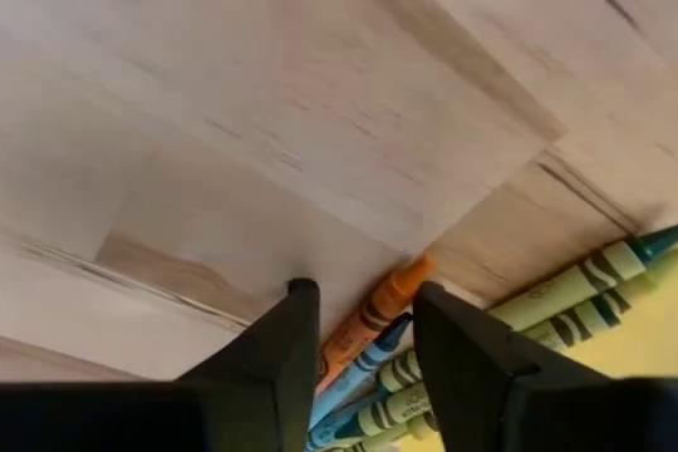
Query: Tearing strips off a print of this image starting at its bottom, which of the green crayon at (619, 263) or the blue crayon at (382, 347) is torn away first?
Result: the blue crayon
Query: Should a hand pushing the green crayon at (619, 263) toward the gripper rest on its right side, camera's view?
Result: yes
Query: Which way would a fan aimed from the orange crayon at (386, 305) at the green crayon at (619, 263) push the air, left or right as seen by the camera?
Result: right
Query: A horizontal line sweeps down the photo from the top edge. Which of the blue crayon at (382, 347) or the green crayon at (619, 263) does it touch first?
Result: the green crayon
